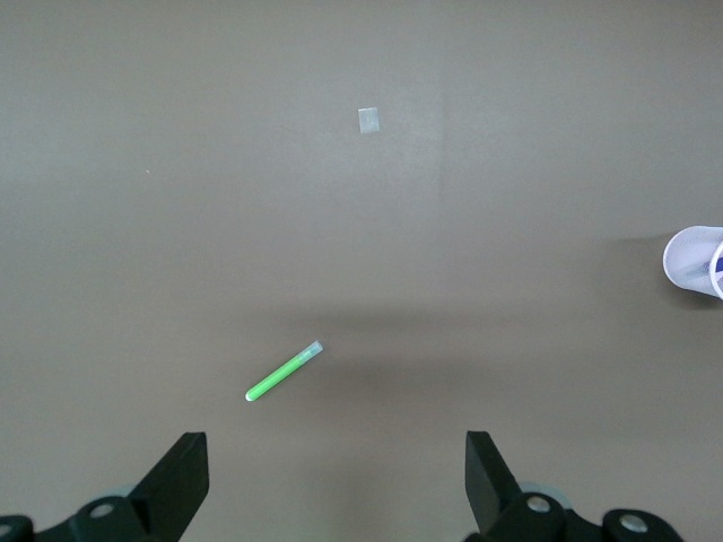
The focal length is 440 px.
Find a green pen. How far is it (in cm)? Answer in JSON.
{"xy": [285, 373], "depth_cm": 61.0}
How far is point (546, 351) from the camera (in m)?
0.586
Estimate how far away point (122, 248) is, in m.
0.606
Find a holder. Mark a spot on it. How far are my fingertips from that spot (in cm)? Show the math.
Where the fingertips would meet: pixel (337, 441), depth ≈ 16.4 cm
Holder: pixel (688, 261), depth ≈ 51.3 cm
Ahead = object depth - fingertip depth = 51.3 - 16.4 = 34.9 cm
Right of the fingertips ≈ 39.3 cm
Down from the fingertips ≈ -7.9 cm
Total distance = √(ahead² + right² + down²) = √(34.9² + 39.3² + (-7.9)²) = 53.1 cm
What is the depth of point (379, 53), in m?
0.540
